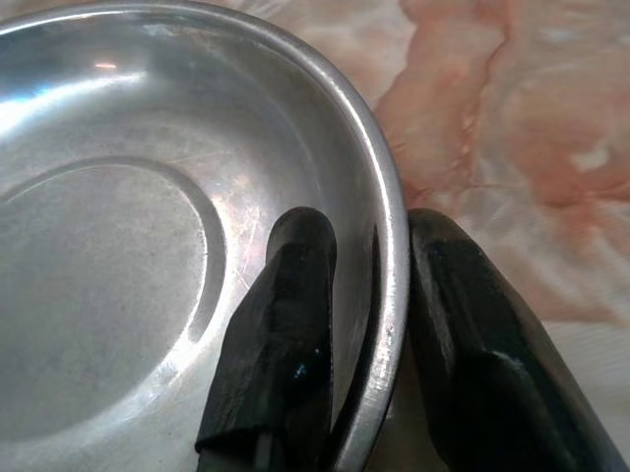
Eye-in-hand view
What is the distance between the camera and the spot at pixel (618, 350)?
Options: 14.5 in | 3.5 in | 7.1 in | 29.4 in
3.5 in
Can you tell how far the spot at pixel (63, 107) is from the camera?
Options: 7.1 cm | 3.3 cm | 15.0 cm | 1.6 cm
15.0 cm
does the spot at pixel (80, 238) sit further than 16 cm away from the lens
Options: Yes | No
No
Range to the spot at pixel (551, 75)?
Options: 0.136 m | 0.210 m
0.136 m
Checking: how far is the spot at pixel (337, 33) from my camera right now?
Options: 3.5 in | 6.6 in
6.6 in
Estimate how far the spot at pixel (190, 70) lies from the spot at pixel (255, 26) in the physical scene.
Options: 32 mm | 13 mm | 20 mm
32 mm
